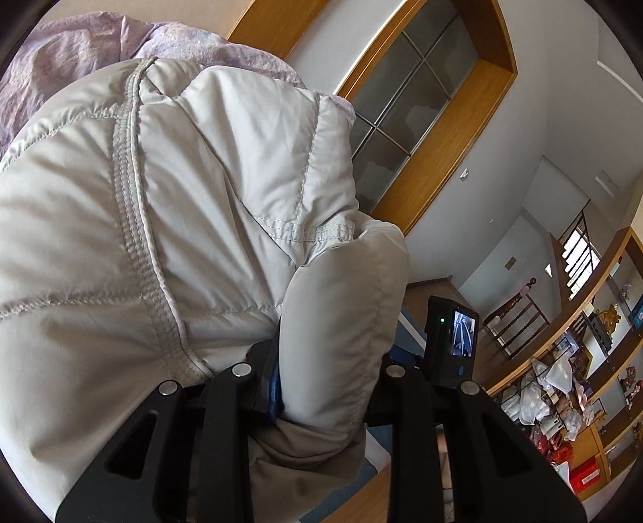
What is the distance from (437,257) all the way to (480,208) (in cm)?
66.4

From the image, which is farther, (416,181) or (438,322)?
(416,181)

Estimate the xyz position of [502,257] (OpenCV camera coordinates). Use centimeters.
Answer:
(339.8, -6.0, 371.8)

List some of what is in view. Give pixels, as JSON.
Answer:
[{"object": "padded jacket", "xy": [169, 209]}]

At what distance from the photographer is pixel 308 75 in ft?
1.762

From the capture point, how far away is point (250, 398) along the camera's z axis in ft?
0.223

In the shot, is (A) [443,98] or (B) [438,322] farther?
(A) [443,98]

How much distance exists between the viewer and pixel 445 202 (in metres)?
1.507

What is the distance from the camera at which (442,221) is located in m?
1.702

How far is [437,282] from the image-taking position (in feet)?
10.000

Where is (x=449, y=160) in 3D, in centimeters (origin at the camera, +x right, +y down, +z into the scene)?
(76.6, -59.5, 124.3)

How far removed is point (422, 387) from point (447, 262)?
115.94 inches

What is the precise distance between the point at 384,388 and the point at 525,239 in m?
5.015

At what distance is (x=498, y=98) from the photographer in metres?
0.970

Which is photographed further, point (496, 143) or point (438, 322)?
point (496, 143)

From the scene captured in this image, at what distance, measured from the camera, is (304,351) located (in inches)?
2.66

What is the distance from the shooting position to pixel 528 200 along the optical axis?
306.2 cm

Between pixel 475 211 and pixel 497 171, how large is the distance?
1.510 feet
